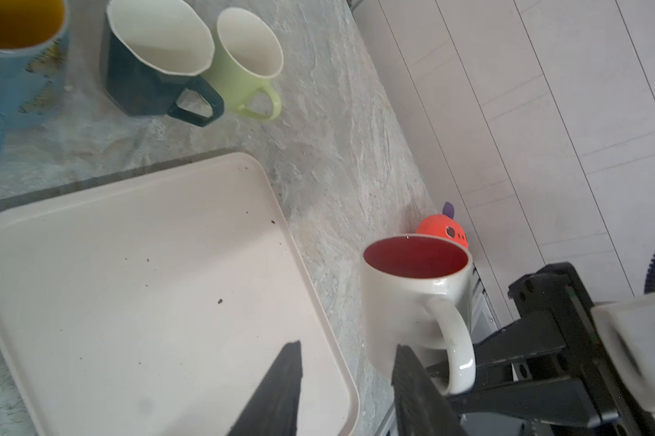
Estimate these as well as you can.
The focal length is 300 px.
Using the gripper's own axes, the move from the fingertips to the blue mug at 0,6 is 25.7 cm left, 10.1 cm up and 19.9 cm forward.
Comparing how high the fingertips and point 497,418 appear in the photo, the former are higher.
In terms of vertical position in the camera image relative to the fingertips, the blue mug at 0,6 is further up.
